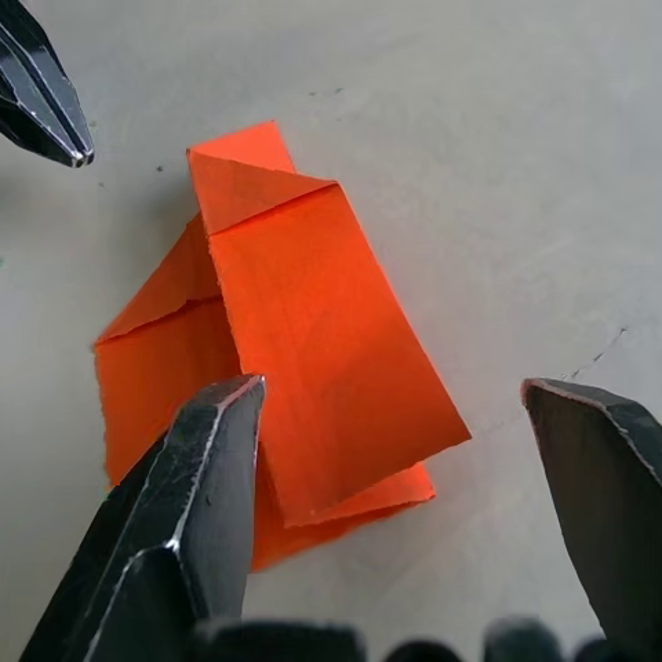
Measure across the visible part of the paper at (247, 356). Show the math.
True size ~ 8.5 cm
Opposite edges: (107, 430), (388, 283)
Apparent size = sqrt((388 - 107)**2 + (430 - 283)**2) = 317 px
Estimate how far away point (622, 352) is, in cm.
13.6
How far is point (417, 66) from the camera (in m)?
0.20
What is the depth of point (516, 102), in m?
0.19
